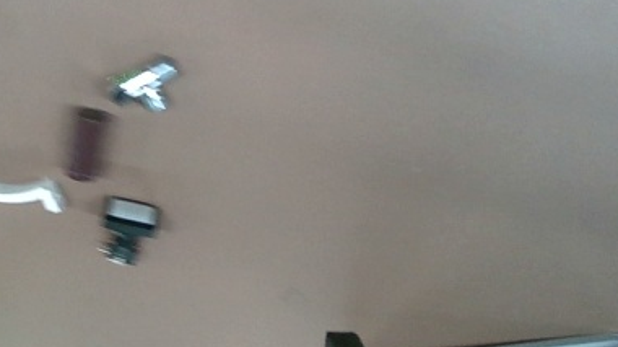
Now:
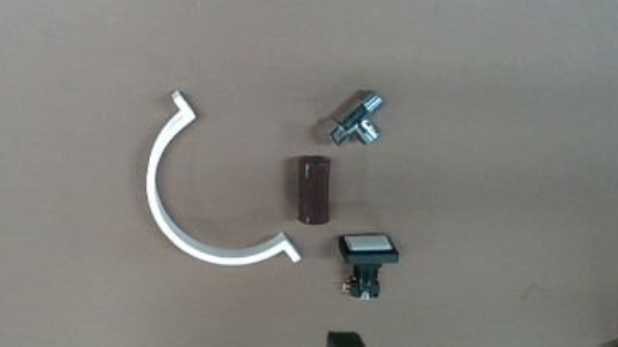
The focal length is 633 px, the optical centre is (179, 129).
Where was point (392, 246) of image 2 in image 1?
[154, 220]
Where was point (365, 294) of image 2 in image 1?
[119, 259]
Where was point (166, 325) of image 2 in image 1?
out of view
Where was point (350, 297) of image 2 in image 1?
[108, 259]
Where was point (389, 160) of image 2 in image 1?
[173, 133]
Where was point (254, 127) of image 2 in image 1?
[39, 64]
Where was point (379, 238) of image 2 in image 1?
[145, 209]
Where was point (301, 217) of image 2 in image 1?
[67, 169]
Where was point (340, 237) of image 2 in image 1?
[109, 197]
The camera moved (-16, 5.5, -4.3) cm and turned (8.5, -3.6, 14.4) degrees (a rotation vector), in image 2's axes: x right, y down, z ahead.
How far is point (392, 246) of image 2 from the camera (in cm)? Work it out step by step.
Same point in image 1: (154, 220)
Lens distortion: small
Corrected for the turn = (154, 220) rotated by (-8.5, 3.6, -14.4) degrees = (230, 316)
Disparity in x = 230 − 392 = -162 px
Pixels from centre = 230 − 179 = 51 px
Depth = (focal length × move right − pixels from centre × move ahead) ÷ disparity = (633 × (-16) − 51 × (-4.3)) ÷ (-162) = (-10128 − (-219.3)) ÷ (-162) = -9908.7 ÷ (-162) = 61.2 cm
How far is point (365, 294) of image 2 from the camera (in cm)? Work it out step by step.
Same point in image 1: (119, 259)
Lens distortion: small
Corrected for the turn = (119, 259) rotated by (-8.5, 3.6, -14.4) degrees = (205, 366)
Disparity in x = 205 − 365 = -160 px
Pixels from centre = 205 − 179 = 26 px
Depth = (focal length × move right − pixels from centre × move ahead) ÷ disparity = (633 × (-16) − 26 × (-4.3)) ÷ (-160) = (-10128 − (-111.8)) ÷ (-160) = -10016.2 ÷ (-160) = 62.6 cm
